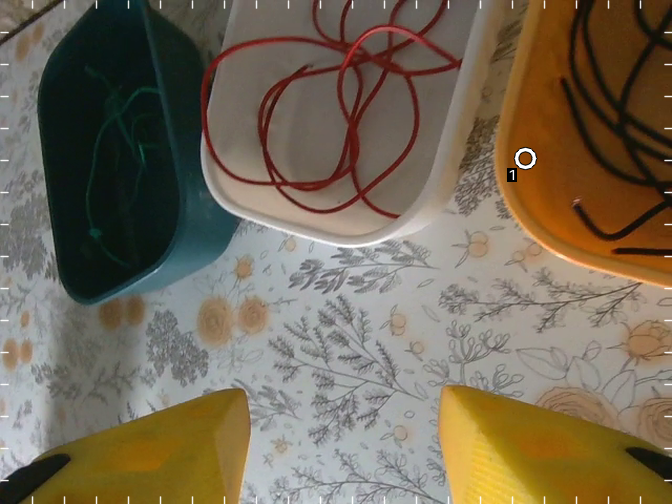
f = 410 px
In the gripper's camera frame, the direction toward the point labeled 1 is up.
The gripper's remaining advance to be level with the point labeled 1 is 0.12 m.
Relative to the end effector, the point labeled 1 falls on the right.
